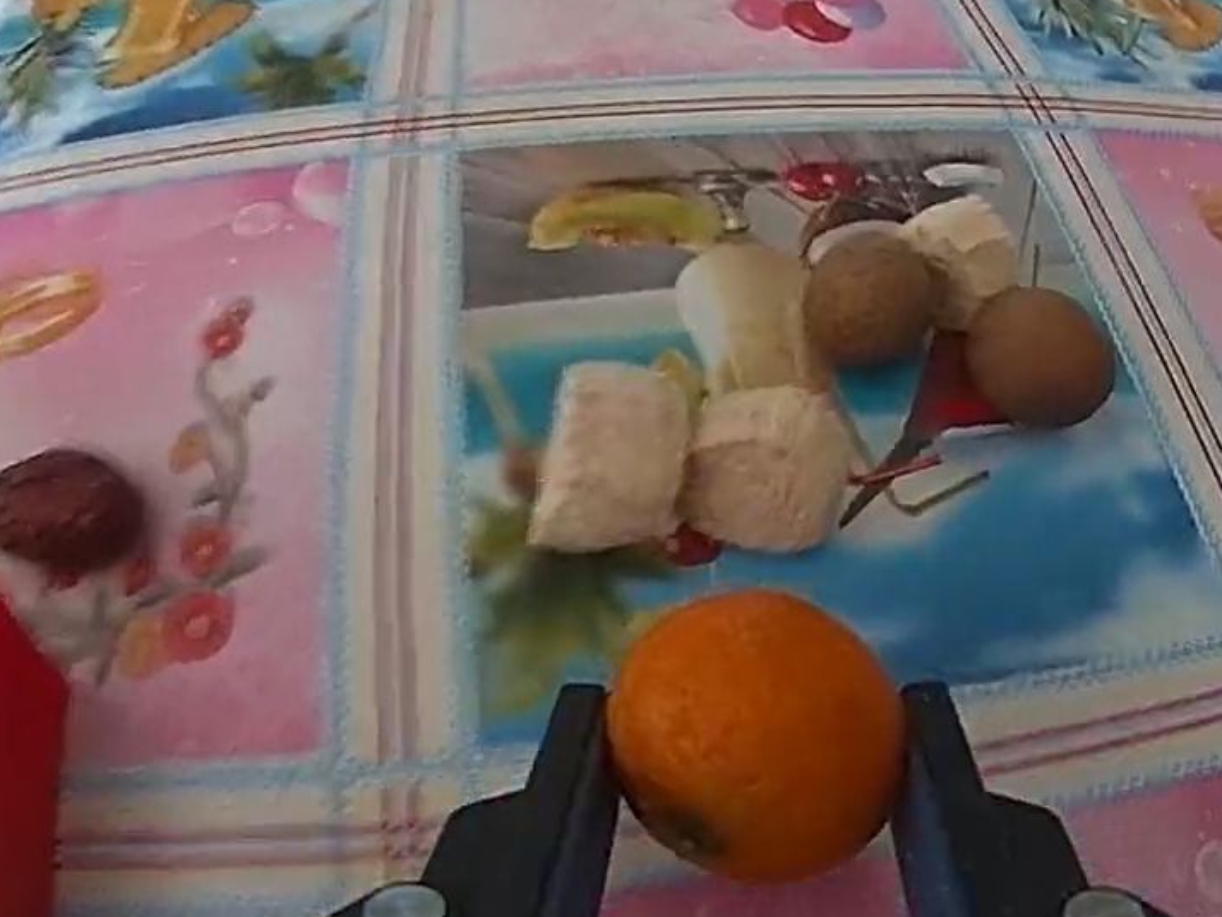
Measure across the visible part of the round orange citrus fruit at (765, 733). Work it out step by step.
True size ≈ 2.8 cm
Edges: (620, 782), (893, 691)
Apparent size = sqrt((893 - 620)^2 + (782 - 691)^2) = 288 px
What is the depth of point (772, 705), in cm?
9.3
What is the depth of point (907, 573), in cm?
15.9
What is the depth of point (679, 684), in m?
0.095
